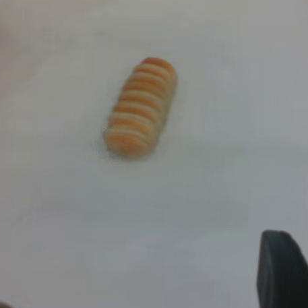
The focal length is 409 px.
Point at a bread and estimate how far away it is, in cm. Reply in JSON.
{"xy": [139, 106], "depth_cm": 48.0}
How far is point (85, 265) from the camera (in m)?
0.43
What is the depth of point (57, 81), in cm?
55.4
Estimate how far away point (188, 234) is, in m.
0.45
